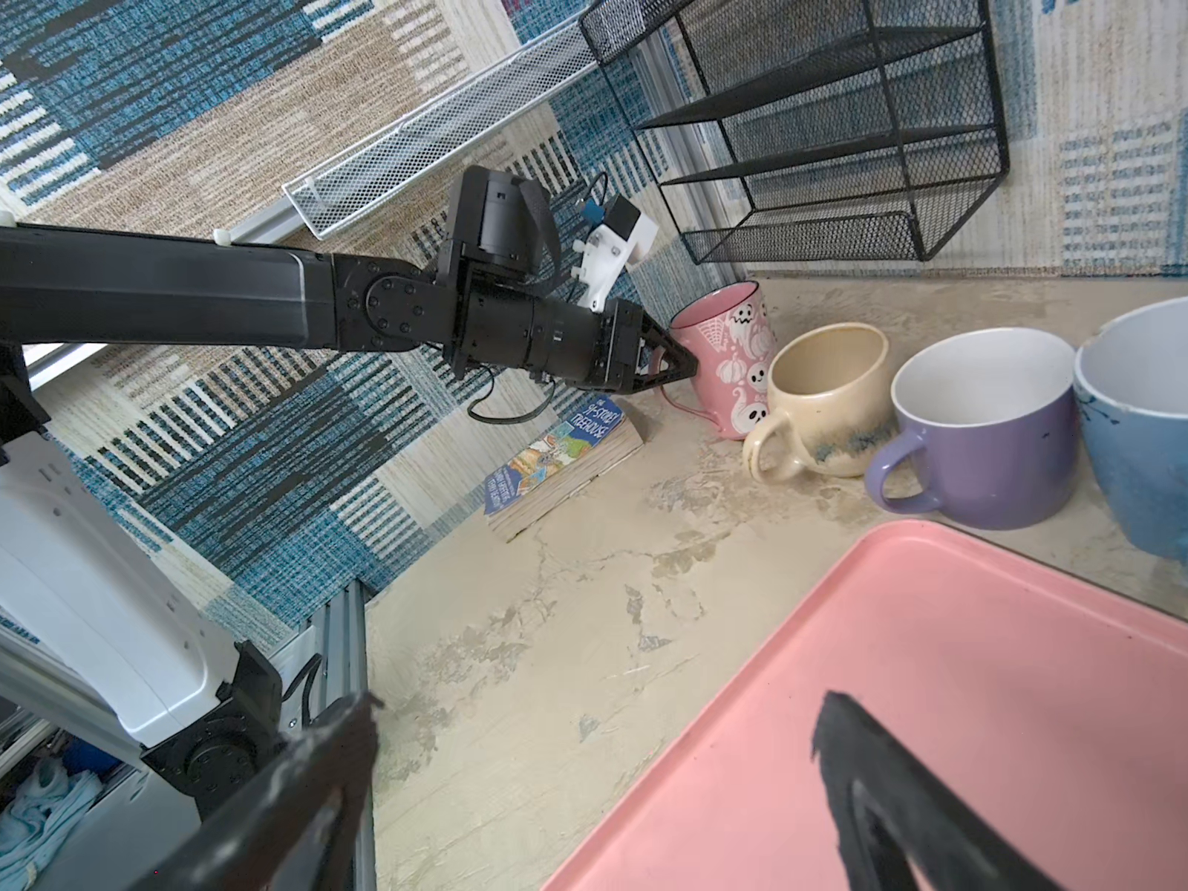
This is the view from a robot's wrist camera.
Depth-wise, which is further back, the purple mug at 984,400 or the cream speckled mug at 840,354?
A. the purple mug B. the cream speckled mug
B
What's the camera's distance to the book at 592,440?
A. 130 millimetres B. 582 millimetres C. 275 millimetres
B
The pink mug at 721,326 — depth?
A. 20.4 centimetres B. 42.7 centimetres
B
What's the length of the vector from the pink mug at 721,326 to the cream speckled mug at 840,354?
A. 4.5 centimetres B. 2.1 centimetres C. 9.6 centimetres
C
